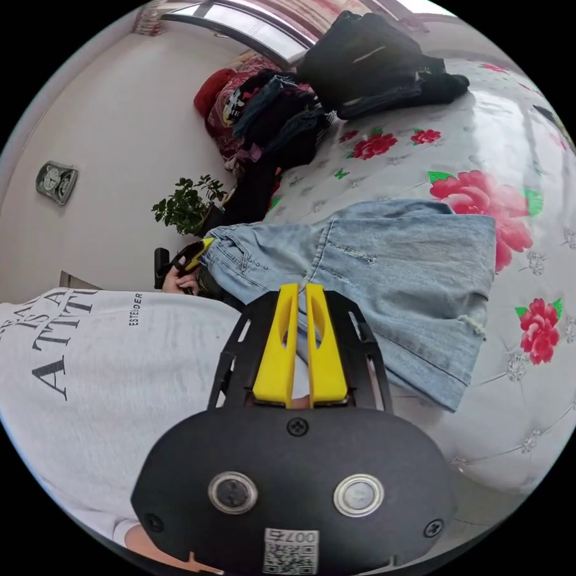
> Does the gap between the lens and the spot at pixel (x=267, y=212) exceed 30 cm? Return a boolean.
True
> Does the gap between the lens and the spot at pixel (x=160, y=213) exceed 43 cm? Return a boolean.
True
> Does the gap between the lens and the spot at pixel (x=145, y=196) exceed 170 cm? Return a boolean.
False
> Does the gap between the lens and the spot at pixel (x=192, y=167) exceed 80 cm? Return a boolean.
True
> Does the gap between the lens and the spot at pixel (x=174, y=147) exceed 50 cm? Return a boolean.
True
